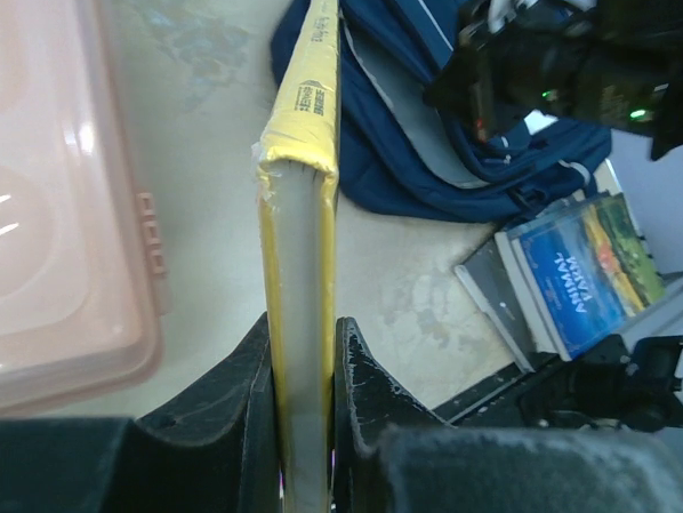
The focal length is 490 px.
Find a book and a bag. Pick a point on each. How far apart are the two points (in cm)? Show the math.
Book: at (296, 150), depth: about 7.7 cm
Bag: at (420, 170), depth: about 50.1 cm
Difference in the image plane: about 10.7 cm
Depth difference = 50.1 - 7.7 = 42.4 cm
Straight-line distance = sqrt(difference in the image plane^2 + depth difference^2) = sqrt(10.7^2 + 42.4^2) = 43.7 cm
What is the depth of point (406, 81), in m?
0.502
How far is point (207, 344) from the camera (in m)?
0.435
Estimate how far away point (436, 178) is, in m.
0.514
